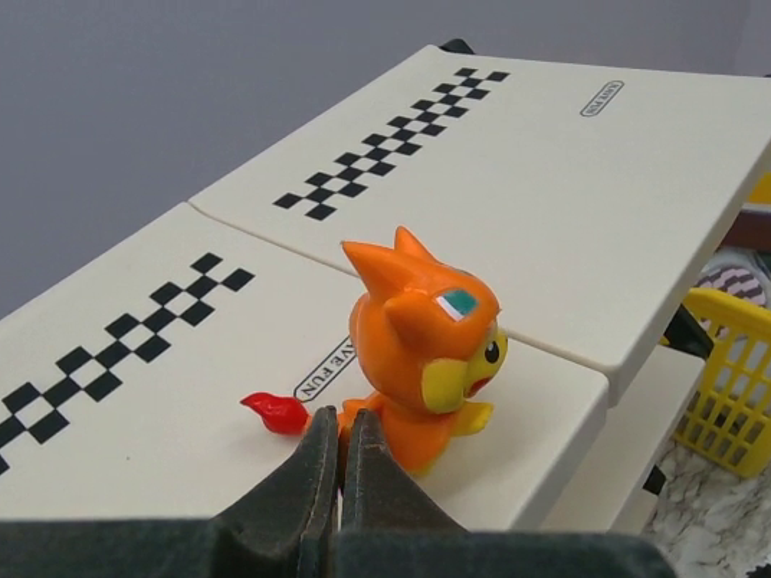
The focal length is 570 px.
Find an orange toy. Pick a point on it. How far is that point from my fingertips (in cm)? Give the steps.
Where the fingertips would meet: at (349, 423), depth ≈ 14.9 cm
Orange toy: at (429, 341), depth ≈ 13.1 cm
Forward = object depth - fingertip depth = 13.1 - 14.9 = -1.8 cm
Right of the fingertips ≈ 1.9 cm
Down from the fingertips ≈ -2.1 cm
Distance = √(forward² + right² + down²) = √((-1.8)² + 1.9² + (-2.1)²) = 3.4 cm
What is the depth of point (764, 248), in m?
0.608
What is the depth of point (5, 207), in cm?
48.6
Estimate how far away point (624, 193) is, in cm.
25.0
